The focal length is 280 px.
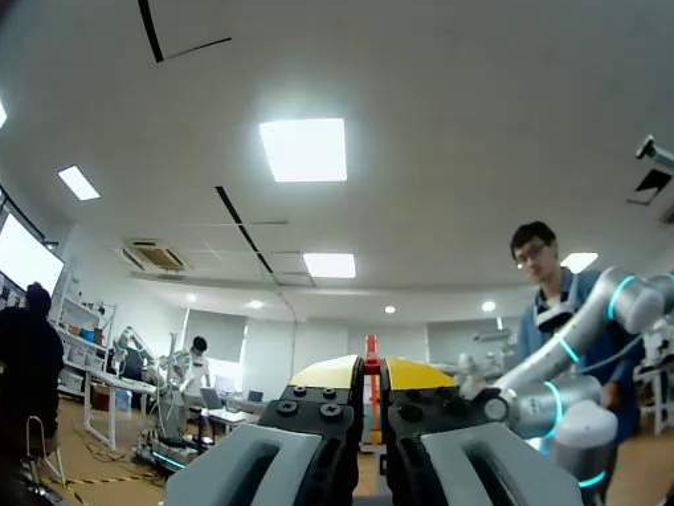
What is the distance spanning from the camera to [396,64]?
1.27 meters

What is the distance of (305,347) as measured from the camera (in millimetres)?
5003

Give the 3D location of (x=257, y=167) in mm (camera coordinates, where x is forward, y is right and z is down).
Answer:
(2098, -645, -664)

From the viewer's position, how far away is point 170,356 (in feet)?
8.10

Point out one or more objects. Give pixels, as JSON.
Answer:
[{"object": "red tape", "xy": [370, 354]}]

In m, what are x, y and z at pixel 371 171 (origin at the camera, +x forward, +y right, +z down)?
(2.051, 0.253, -0.616)

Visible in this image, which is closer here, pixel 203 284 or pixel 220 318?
pixel 203 284

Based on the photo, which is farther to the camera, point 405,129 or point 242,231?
point 242,231

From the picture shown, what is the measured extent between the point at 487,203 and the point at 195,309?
5.86m

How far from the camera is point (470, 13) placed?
0.90 metres

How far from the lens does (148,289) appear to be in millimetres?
4723

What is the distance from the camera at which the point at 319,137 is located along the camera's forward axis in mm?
1764

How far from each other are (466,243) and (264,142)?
2.28m

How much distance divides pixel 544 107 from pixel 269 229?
2694 millimetres

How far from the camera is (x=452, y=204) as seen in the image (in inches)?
90.50

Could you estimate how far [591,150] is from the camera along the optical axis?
1.44 meters

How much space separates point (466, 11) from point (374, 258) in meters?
2.71
